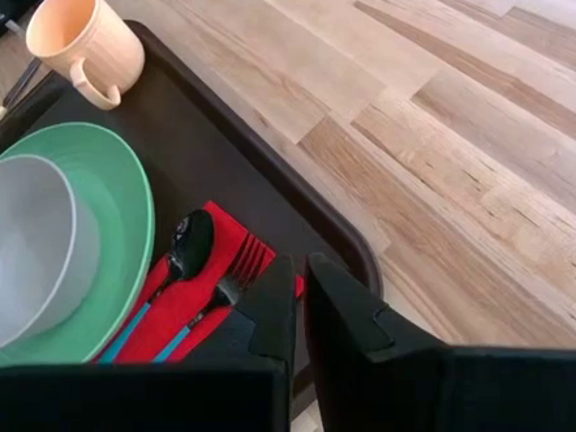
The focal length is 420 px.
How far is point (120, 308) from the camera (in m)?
0.342
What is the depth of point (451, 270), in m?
0.290
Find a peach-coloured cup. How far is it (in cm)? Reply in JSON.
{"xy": [84, 41], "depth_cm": 38.4}
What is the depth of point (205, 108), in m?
0.408
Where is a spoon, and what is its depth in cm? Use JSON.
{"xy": [188, 255], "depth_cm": 34.1}
